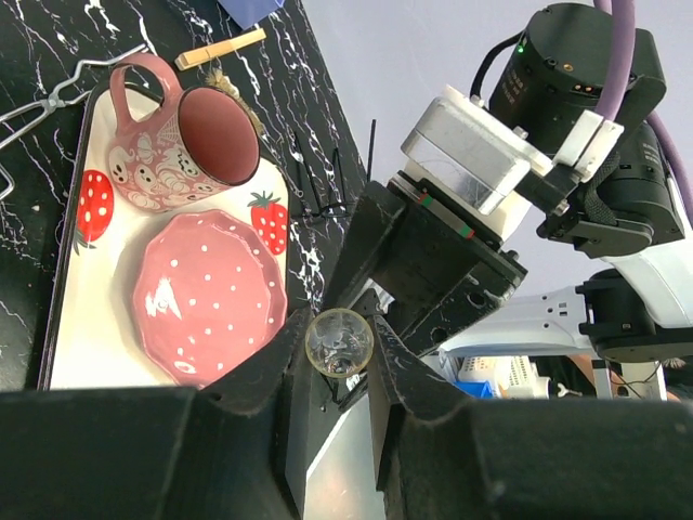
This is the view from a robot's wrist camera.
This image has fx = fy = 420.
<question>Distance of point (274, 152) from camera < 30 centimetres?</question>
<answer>nope</answer>
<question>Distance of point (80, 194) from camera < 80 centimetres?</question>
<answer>yep</answer>
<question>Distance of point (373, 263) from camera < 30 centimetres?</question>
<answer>yep</answer>
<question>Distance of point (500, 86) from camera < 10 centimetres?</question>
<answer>nope</answer>
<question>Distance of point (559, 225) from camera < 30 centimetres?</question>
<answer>yep</answer>
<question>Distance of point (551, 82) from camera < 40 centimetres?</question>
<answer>yep</answer>
